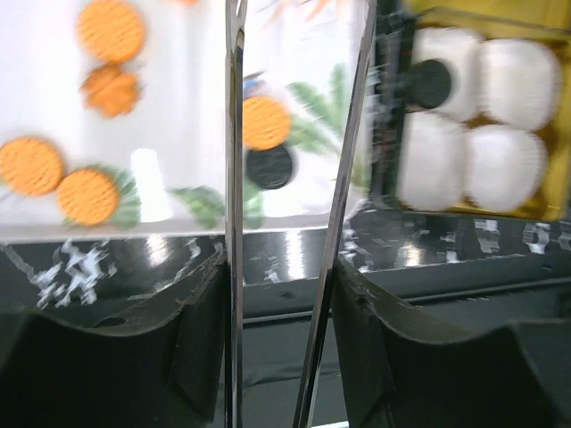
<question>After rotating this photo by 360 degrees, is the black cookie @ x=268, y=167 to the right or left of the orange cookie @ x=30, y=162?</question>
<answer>right</answer>
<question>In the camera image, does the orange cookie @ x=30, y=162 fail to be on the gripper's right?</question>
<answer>yes</answer>
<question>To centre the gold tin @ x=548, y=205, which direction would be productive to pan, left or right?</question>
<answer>right</answer>
